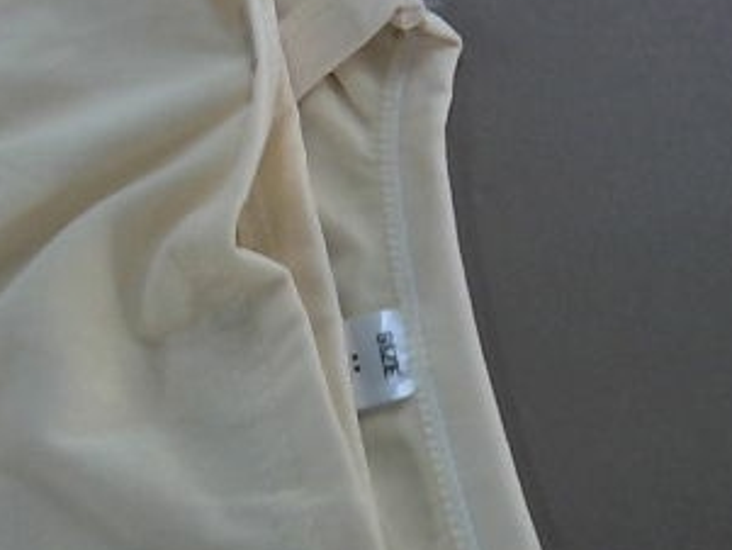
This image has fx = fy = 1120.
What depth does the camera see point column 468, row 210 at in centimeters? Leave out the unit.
25.1
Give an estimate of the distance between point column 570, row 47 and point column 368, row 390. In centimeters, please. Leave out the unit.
9.3
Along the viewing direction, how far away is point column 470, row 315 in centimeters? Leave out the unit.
23.8
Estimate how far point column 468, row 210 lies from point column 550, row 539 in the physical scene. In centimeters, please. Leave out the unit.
7.4
